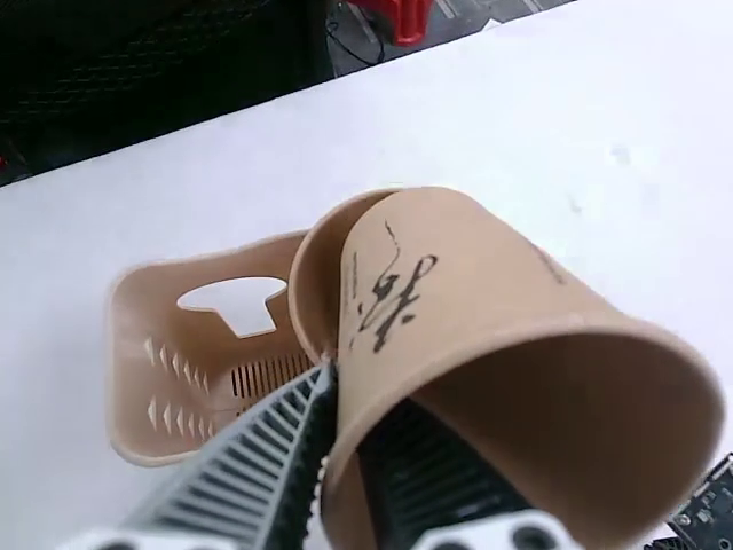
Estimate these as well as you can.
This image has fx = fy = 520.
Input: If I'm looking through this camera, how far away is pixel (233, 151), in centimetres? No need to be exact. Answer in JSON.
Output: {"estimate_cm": 41}
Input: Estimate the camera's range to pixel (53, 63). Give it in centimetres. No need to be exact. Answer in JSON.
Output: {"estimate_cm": 59}
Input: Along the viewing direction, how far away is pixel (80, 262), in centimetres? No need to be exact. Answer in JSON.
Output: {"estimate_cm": 37}
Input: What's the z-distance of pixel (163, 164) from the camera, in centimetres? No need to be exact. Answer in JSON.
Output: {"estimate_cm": 41}
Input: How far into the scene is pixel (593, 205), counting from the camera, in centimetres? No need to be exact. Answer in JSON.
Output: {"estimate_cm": 40}
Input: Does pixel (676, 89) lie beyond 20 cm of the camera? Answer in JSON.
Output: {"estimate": true}
